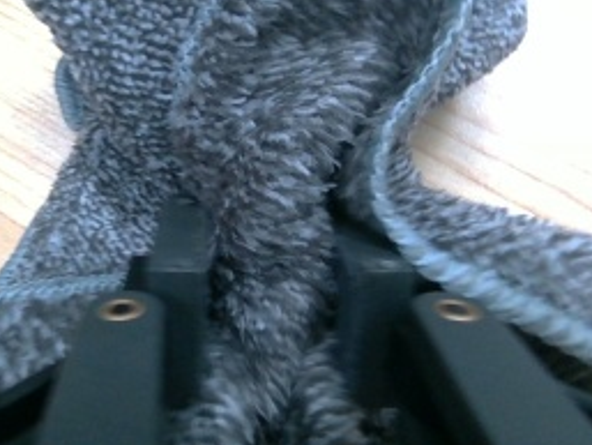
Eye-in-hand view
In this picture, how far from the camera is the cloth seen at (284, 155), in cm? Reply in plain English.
The z-distance from the camera to the cloth seen at (284, 155) is 8.4 centimetres.
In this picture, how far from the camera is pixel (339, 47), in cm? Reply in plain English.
The z-distance from the camera to pixel (339, 47) is 8.8 centimetres.
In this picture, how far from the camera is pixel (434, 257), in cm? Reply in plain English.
The z-distance from the camera to pixel (434, 257) is 8.4 centimetres.
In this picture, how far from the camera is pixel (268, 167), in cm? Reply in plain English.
The z-distance from the camera to pixel (268, 167) is 8.4 centimetres.
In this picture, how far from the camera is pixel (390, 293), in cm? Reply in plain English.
The z-distance from the camera to pixel (390, 293) is 7.6 centimetres.
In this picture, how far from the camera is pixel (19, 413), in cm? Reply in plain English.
The z-distance from the camera to pixel (19, 413) is 5.9 centimetres.
